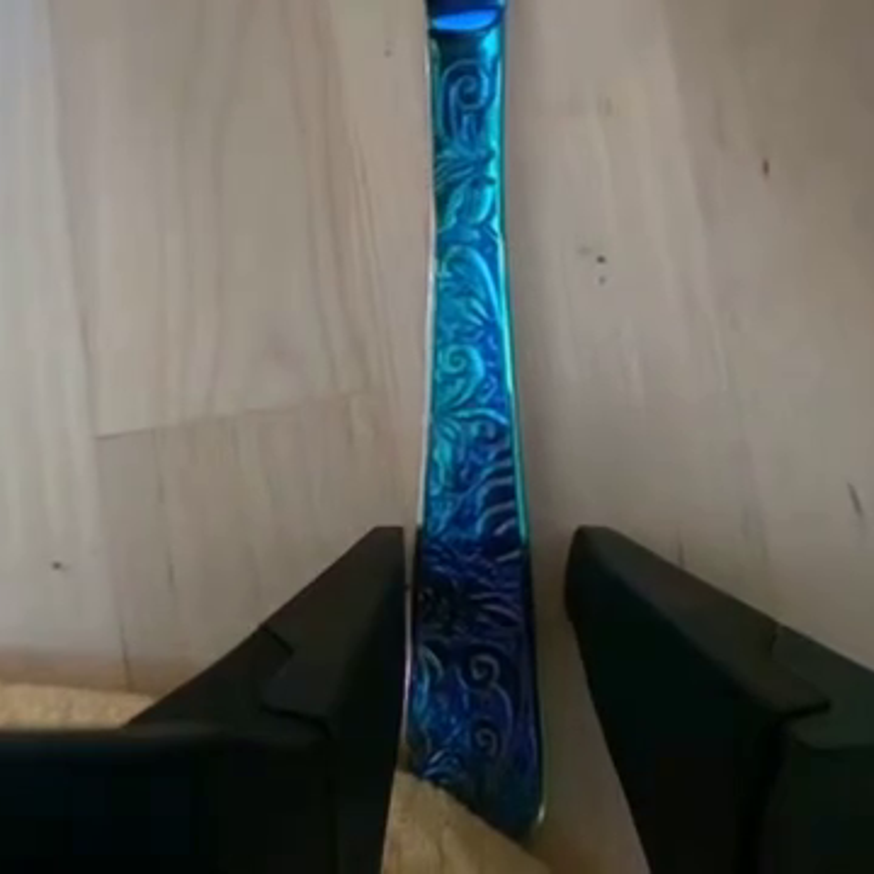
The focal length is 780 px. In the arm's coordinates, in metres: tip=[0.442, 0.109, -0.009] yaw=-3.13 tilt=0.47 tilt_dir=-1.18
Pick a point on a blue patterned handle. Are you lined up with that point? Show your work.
Blue patterned handle: at (467, 365)
Going straight down, the gripper lands at: (498, 570)
Offset right in the picture ≈ -0.003 m
Offset up in the picture ≈ 0.027 m
Picture right, in the arm's axes = (cos(yaw), sin(yaw)) = (cos(-3.13), sin(-3.13)) = (-1.000, -0.012)
Picture up, in the arm's axes = (-sin(yaw), cos(yaw)) = (0.012, -1.000)
Move = offset right × picture right + offset up × picture up = -0.003 × (-1.000, -0.012) + 0.027 × (0.012, -1.000) = (0.003, -0.027) m
Target = tip + move = (0.442, 0.109) + (0.003, -0.027) = (0.445, 0.082) m
Length of the move = √(0.003² + (-0.027)²) = 0.027 m
Lined up (within 0.02 m)? 0.027 ≥ 0.02, so no
